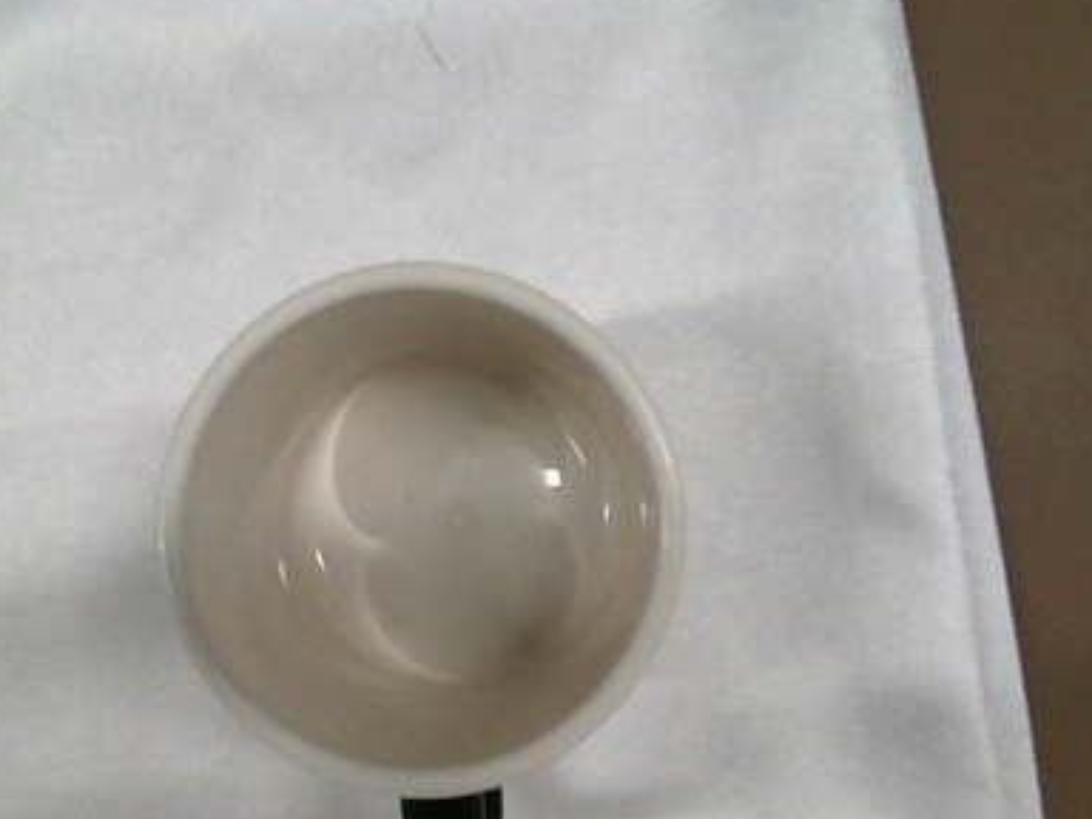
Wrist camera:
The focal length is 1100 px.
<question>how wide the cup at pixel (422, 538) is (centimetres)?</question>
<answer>The real-world width of the cup at pixel (422, 538) is close to 9.9 centimetres.</answer>
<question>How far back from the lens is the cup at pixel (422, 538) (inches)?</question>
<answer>The camera sees the cup at pixel (422, 538) at a depth of 11.1 inches.</answer>
